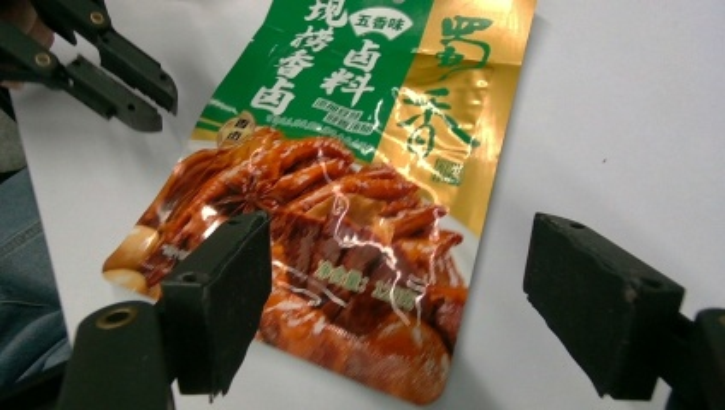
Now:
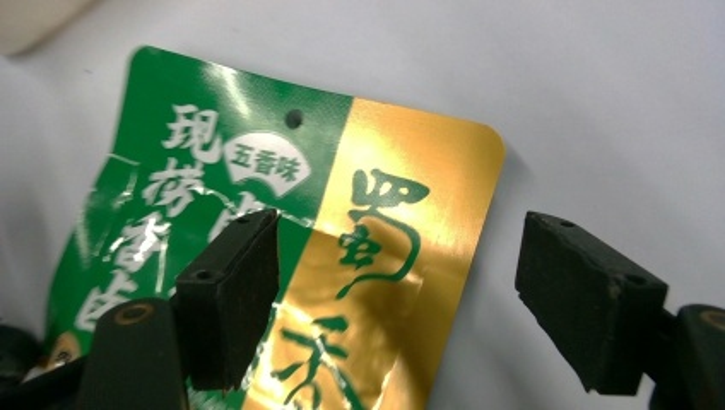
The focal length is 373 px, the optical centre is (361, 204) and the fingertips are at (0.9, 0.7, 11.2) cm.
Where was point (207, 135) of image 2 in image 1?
[337, 11]
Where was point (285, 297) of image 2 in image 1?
[403, 84]
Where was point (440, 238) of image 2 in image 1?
[503, 43]
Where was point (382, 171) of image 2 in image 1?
[461, 16]
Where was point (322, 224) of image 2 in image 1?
[422, 49]
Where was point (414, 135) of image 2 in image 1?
out of view
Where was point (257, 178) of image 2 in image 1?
[374, 31]
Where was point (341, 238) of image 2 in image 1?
[436, 55]
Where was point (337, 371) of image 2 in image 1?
[445, 116]
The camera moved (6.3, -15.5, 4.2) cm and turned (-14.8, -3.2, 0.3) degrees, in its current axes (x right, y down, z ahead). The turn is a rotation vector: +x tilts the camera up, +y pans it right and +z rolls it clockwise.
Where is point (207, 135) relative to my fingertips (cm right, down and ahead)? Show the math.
Match in image 1: (337, 11)
Lens distortion: small
With the camera's turn undone = (337, 11) rotated by (14.8, 3.2, -0.3) degrees = (354, -133)
Parallax in y = -133 - 135 = -268 px
Pixels from centre = -133 - 204 = -337 px
Depth = (focal length · move down - pixels from centre · move ahead) / parallax = (373 · (-15.5) - (-337) · 4.2) / (-268) = (-5781.5 - (-1415.4)) / (-268) = -4366.1 / (-268) = 16.3 cm
Right of the camera = (x - centre x) · depth / focal length = (207 - 361) · 16.3 / 373 = -6.7 cm
Down from the camera = (y - centre y) · depth / focal length = (135 - 204) · 16.3 / 373 = -3.0 cm
Offset = (right, down, depth) - fingertips = (-6.7, -3.0, 16.3) - (0.9, 0.7, 11.2) = (-7.6, -3.7, 5.1) cm
If I closed now, would that point be between the fingertips? no
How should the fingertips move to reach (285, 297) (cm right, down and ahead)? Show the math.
Match in image 1: (403, 84)
Lens distortion: small
With the camera's turn undone = (403, 84) rotated by (14.8, 3.2, -0.3) degrees = (430, -37)
Parallax in y = -37 - 297 = -334 px
Pixels from centre = -37 - 204 = -241 px
Depth = (focal length · move down - pixels from centre · move ahead) / parallax = (373 · (-15.5) - (-241) · 4.2) / (-334) = (-5781.5 - (-1012.2)) / (-334) = -4769.3 / (-334) = 14.3 cm
Right of the camera = (x - centre x) · depth / focal length = (285 - 361) · 14.3 / 373 = -2.9 cm
Down from the camera = (y - centre y) · depth / focal length = (297 - 204) · 14.3 / 373 = 3.6 cm
Offset = (right, down, depth) - fingertips = (-2.9, 3.6, 14.3) - (0.9, 0.7, 11.2) = (-3.8, 2.9, 3.1) cm
If I closed now, would that point be between the fingertips? no
